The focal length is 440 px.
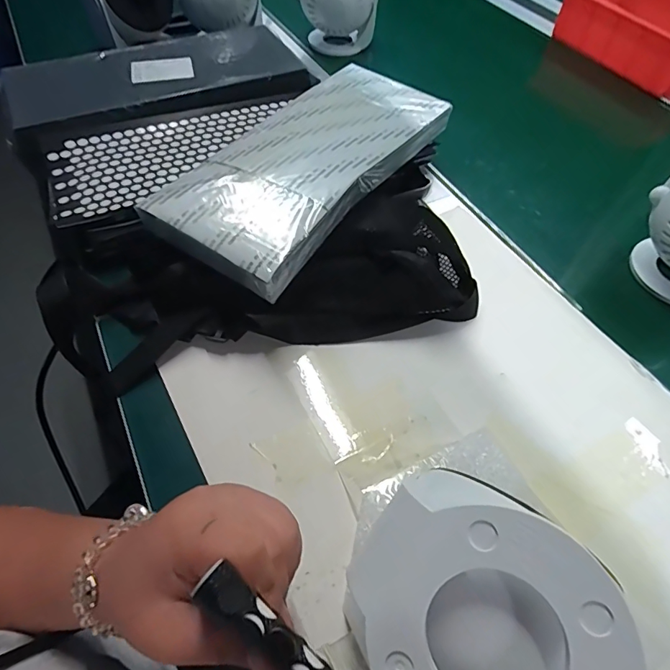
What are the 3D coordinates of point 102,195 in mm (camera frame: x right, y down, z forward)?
(-217, -131, 409)

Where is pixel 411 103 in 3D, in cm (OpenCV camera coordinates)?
(8.2, -25.0, 46.9)

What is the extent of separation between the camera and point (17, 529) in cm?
26.9

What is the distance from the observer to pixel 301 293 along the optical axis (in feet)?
1.198

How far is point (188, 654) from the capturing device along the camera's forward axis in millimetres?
177

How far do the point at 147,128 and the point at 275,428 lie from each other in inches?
13.81

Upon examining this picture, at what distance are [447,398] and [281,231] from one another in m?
0.185

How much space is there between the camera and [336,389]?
35.2cm

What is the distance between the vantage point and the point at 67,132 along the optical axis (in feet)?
1.447

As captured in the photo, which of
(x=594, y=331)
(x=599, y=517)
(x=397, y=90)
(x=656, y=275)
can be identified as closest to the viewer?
(x=599, y=517)

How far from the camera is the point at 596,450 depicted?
1.066 feet

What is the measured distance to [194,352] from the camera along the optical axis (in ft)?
1.189

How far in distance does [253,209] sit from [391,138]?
0.160 metres

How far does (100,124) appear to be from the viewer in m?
0.455

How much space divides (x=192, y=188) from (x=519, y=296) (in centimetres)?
30.4

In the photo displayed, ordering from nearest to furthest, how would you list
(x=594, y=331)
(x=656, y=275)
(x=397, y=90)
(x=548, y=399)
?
(x=548, y=399)
(x=594, y=331)
(x=656, y=275)
(x=397, y=90)

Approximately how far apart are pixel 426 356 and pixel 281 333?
12.4 centimetres

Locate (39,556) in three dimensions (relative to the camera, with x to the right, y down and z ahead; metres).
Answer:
(-0.174, 0.130, 0.260)

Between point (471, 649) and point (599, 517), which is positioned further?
point (599, 517)

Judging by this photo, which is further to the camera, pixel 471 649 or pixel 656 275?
pixel 656 275

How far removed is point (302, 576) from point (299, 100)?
0.434 metres

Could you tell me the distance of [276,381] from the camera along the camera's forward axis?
352mm

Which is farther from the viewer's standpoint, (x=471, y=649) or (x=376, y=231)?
(x=376, y=231)
